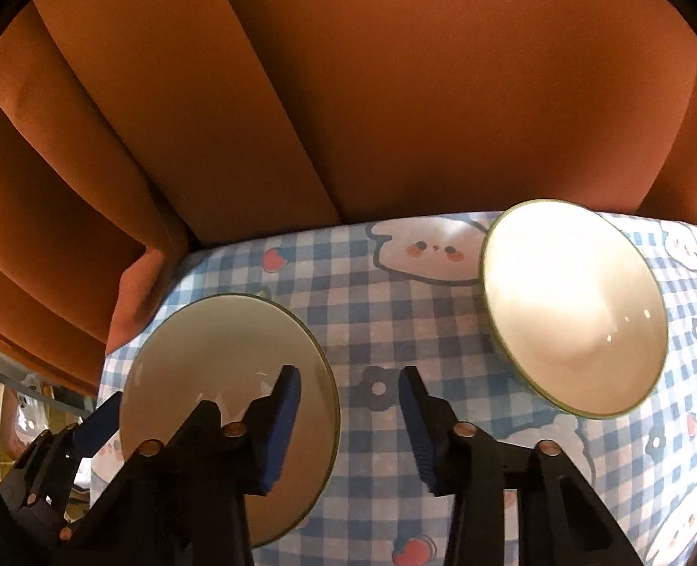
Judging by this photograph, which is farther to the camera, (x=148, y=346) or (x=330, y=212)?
(x=330, y=212)

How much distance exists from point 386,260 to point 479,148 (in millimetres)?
112

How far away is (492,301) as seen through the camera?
0.12 meters

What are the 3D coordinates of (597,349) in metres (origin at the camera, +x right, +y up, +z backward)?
(0.161, -0.040, -0.133)

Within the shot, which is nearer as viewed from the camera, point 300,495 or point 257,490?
point 257,490

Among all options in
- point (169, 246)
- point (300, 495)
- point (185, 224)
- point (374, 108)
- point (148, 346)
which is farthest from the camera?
point (185, 224)

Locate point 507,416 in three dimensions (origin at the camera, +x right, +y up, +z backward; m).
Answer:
(0.098, -0.081, -0.146)

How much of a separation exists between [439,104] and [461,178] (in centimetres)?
7.1

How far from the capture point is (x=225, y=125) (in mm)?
141

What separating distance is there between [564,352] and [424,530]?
0.451 ft

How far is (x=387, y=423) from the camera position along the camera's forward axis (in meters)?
0.16

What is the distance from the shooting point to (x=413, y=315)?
0.638ft

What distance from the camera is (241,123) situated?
0.14 m

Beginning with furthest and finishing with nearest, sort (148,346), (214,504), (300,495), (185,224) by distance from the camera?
(185,224) > (148,346) > (300,495) > (214,504)

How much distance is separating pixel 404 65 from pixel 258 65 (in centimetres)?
7.9

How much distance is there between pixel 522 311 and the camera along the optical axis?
0.495ft

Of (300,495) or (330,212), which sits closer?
(300,495)

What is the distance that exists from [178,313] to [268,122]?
0.397ft

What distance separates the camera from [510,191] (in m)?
0.21

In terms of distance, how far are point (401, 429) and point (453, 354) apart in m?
0.06

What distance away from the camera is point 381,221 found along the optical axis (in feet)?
0.79

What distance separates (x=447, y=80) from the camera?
13.5 centimetres

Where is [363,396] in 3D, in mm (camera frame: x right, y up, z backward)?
(9, -70, -171)
